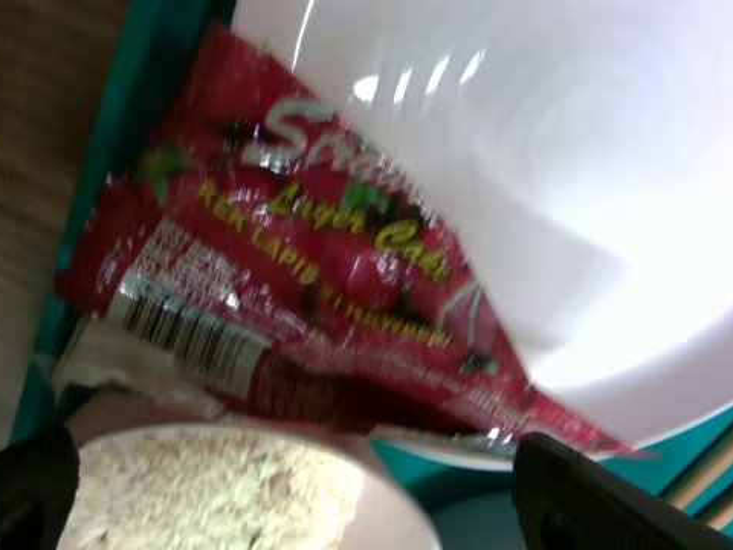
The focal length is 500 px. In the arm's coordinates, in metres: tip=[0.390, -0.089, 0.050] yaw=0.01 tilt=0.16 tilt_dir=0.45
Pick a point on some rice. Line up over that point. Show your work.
Rice: pixel (190, 488)
Going straight down, the gripper lands at: (288, 429)
Error right in the image ≈ -0.025 m
Error up in the image ≈ -0.047 m
Image right, in the arm's axes = (cos(yaw), sin(yaw)) = (cos(0.01), sin(0.01)) = (1.000, 0.010)
Image up, in the arm's axes = (-sin(yaw), cos(yaw)) = (-0.010, 1.000)
Move = error right * image right + error up * image up = -0.025 * (1.000, 0.010) + (-0.047) * (-0.010, 1.000) = (-0.025, -0.047) m
New position = tip + move = (0.390, -0.089) + (-0.025, -0.047) = (0.365, -0.136) m
Length of the move = sqrt((-0.025)^2 + (-0.047)^2) = 0.053 m
Lined up before the move (within 0.02 m)? 0.053 >= 0.02, so no
